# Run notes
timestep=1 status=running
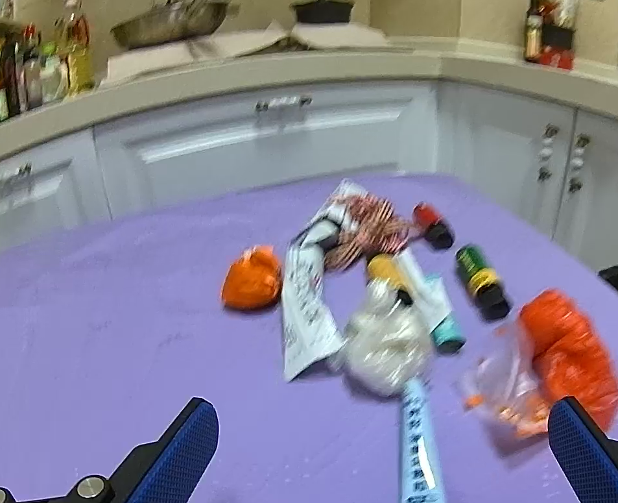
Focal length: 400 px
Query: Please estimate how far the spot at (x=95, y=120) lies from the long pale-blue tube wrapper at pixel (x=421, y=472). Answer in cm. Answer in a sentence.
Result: The segment joining the spot at (x=95, y=120) and the long pale-blue tube wrapper at pixel (x=421, y=472) has a length of 76.0 centimetres.
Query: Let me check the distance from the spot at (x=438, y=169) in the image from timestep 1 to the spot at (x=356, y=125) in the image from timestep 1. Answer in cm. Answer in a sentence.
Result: The real-world distance between the spot at (x=438, y=169) in the image from timestep 1 and the spot at (x=356, y=125) in the image from timestep 1 is approximately 27.7 centimetres.
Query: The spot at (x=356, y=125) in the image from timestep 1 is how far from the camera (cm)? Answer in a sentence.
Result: The spot at (x=356, y=125) in the image from timestep 1 appears at a camera distance of 88.5 centimetres.
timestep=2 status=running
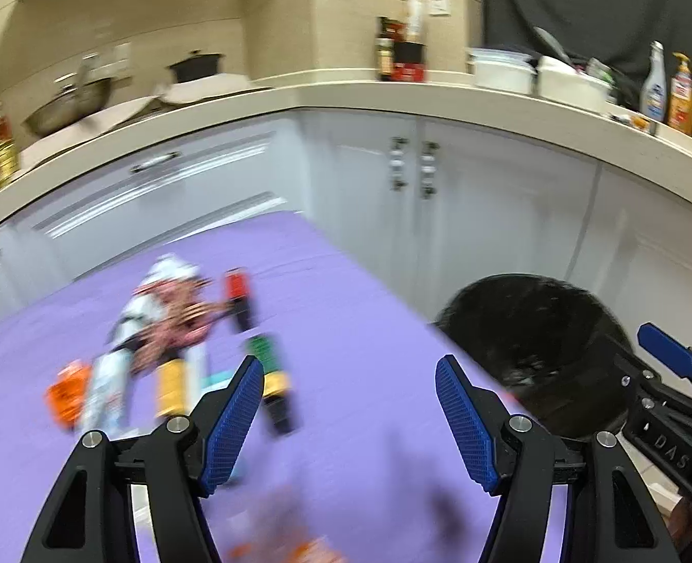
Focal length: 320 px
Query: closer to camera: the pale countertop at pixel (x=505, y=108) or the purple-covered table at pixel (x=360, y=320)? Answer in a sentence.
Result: Out of the pale countertop at pixel (x=505, y=108) and the purple-covered table at pixel (x=360, y=320), closest to the camera is the purple-covered table.
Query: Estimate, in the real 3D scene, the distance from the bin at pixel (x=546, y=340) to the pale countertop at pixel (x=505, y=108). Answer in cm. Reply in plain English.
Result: Straight-line distance, the bin at pixel (x=546, y=340) to the pale countertop at pixel (x=505, y=108): 36.3 centimetres.
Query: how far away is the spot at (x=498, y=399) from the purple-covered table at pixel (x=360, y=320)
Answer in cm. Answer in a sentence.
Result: The distance from the purple-covered table at pixel (x=360, y=320) to the spot at (x=498, y=399) is 17.9 centimetres.
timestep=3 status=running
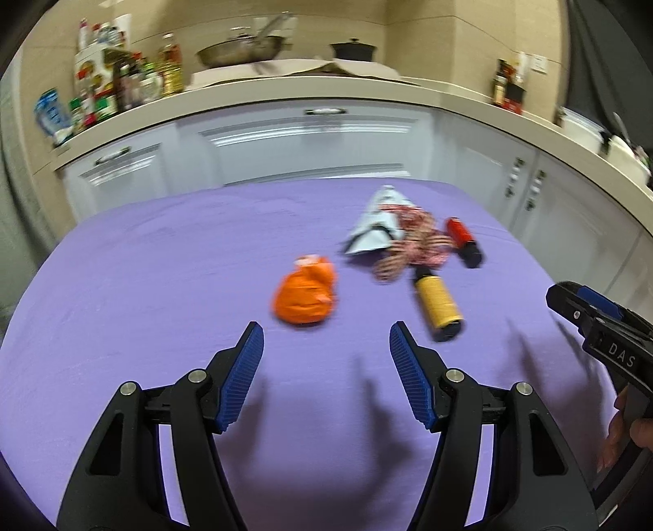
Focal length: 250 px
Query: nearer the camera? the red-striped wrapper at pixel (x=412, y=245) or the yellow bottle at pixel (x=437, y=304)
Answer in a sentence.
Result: Comparing how far the red-striped wrapper at pixel (x=412, y=245) and the yellow bottle at pixel (x=437, y=304) are from the camera, the nearer is the yellow bottle.
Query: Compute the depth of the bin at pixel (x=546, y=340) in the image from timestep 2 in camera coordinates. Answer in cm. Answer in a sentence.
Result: From the lens, the bin at pixel (x=546, y=340) in the image from timestep 2 is about 42.5 centimetres away.
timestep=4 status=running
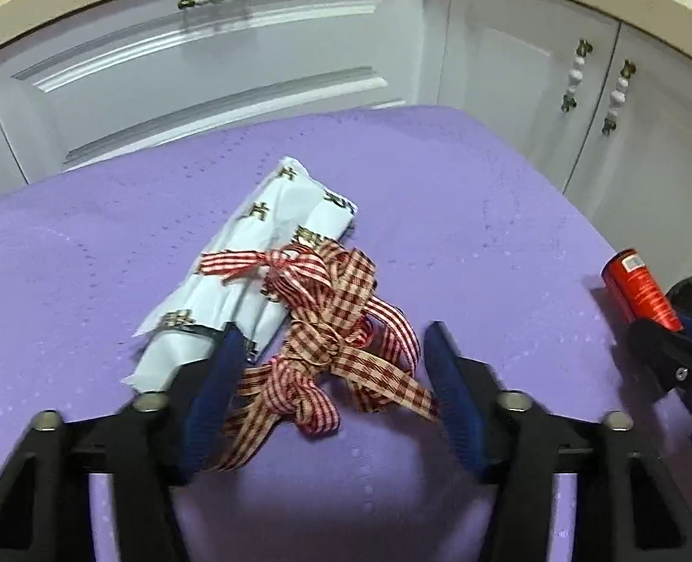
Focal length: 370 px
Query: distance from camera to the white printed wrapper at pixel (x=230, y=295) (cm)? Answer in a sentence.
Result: Along the camera's viewing axis, the white printed wrapper at pixel (x=230, y=295) is 12.5 centimetres out.
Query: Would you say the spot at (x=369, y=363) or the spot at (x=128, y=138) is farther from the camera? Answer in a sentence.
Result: Of the pair the spot at (x=369, y=363) and the spot at (x=128, y=138), the one farther out is the spot at (x=128, y=138).
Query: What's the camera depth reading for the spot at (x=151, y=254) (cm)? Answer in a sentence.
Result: The distance from the camera to the spot at (x=151, y=254) comes out to 18.1 centimetres.
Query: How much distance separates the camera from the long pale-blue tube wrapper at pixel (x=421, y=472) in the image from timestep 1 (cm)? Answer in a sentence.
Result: Relative to the camera, the long pale-blue tube wrapper at pixel (x=421, y=472) in the image from timestep 1 sits at a depth of 15.9 centimetres.
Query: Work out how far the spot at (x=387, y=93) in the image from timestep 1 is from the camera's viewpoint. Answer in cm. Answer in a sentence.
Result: Looking through the camera, the spot at (x=387, y=93) in the image from timestep 1 is about 87.5 centimetres away.
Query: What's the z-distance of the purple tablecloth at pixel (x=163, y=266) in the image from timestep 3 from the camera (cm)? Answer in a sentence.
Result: The purple tablecloth at pixel (x=163, y=266) in the image from timestep 3 lies at roughly 23.0 centimetres from the camera.
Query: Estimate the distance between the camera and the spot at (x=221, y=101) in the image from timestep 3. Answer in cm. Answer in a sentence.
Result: The camera is separated from the spot at (x=221, y=101) in the image from timestep 3 by 47.3 centimetres.
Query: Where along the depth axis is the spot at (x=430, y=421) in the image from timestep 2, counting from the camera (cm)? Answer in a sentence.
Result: The spot at (x=430, y=421) in the image from timestep 2 appears at a camera distance of 18.1 centimetres.
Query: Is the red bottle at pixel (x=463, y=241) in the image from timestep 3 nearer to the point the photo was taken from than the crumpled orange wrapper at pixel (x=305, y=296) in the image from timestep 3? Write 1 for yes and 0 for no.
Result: 0
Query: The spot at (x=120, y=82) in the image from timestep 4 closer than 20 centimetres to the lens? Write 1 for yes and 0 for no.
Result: 0
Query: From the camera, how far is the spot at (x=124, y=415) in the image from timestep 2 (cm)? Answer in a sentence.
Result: The estimated depth of the spot at (x=124, y=415) in the image from timestep 2 from the camera is 18.1 centimetres.
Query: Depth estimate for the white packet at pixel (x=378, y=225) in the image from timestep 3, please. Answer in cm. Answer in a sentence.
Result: Relative to the camera, the white packet at pixel (x=378, y=225) in the image from timestep 3 sits at a depth of 22.8 centimetres.
